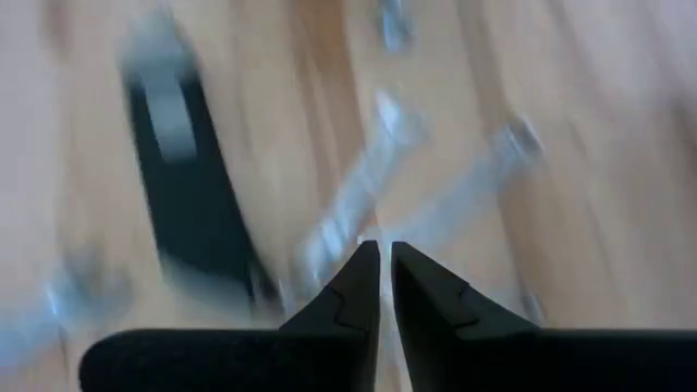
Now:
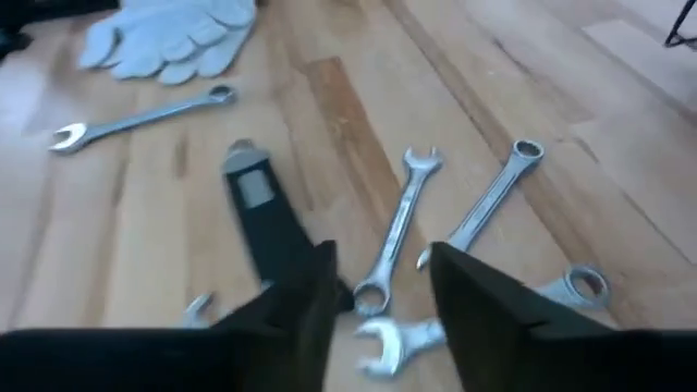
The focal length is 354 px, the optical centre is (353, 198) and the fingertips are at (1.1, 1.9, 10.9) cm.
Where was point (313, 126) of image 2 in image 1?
[271, 21]
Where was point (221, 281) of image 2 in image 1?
[109, 233]
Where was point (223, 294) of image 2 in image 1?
[113, 250]
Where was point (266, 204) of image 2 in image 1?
[189, 164]
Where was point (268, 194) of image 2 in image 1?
[194, 142]
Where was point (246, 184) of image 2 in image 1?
[161, 118]
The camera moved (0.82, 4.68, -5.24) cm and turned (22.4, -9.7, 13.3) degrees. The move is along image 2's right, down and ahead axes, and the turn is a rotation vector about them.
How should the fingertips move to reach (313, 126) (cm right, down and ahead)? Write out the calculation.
Match in image 1: (271, 21)
Lens distortion: small
Without the rotation = (271, 21) rotated by (-22.4, 9.7, -13.3) degrees = (319, 188)
Shift in y = 188 - 126 = 62 px
Pixels from centre = 188 - 198 = -10 px
Depth = (focal length × move down - pixels from centre × move ahead) / shift = (354 × 4.68 - (-10) × (-5.24)) / 62 = (1656.72 - 52.4) / 62 = 1604.32 / 62 = 25.9 cm
Right of the camera = (x - centre x) × depth / focal length = (313 - 353) × 25.9 / 354 = -2.9 cm
Down from the camera = (y - centre y) × depth / focal length = (126 - 198) × 25.9 / 354 = -5.3 cm
Offset = (right, down, depth) - fingertips = (-2.9, -5.3, 25.9) - (1.1, 1.9, 10.9) = (-4.0, -7.2, 15.0) cm
Between the fingers? no
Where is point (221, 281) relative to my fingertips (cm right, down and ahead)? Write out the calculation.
Match in image 1: (109, 233)
Lens distortion: small
Without the rotation = (109, 233) rotated by (-22.4, 9.7, -13.3) degrees = (191, 429)
Shift in y = 429 - 281 = 148 px
Pixels from centre = 429 - 198 = 231 px
Depth = (focal length × move down - pixels from centre × move ahead) / shift = (354 × 4.68 - 231 × (-5.24)) / 148 = (1656.72 - (-1210.44)) / 148 = 2867.16 / 148 = 19.4 cm
Right of the camera = (x - centre x) × depth / focal length = (221 - 353) × 19.4 / 354 = -7.2 cm
Down from the camera = (y - centre y) × depth / focal length = (281 - 198) × 19.4 / 354 = 4.5 cm
Offset = (right, down, depth) - fingertips = (-7.2, 4.5, 19.4) - (1.1, 1.9, 10.9) = (-8.3, 2.6, 8.5) cm
Between the fingers? no
